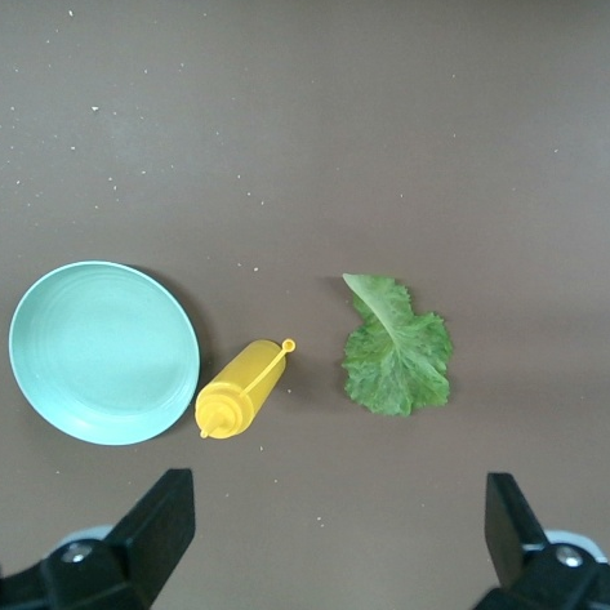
Turn this picture upside down. Is the leaf then on the right or left of the yellow squeeze bottle at (235, 396)?
left
To grab the yellow squeeze bottle at (235, 396) from the side while staying clear of the leaf, approach from its left or right side, camera's view?
left
